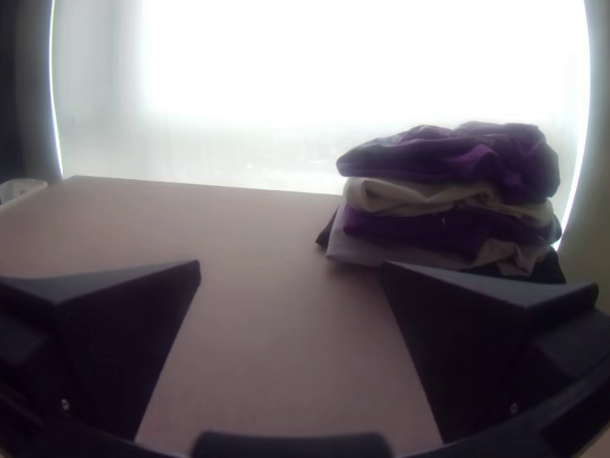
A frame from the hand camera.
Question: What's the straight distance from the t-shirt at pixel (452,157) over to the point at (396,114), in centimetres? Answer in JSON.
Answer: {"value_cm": 35.2}

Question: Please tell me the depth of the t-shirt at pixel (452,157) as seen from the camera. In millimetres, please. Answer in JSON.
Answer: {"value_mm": 281}

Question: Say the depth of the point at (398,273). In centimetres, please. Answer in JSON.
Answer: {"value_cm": 9.6}

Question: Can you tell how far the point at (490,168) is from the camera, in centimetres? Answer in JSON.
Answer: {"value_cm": 26.1}

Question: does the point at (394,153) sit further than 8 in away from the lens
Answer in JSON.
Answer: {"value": true}

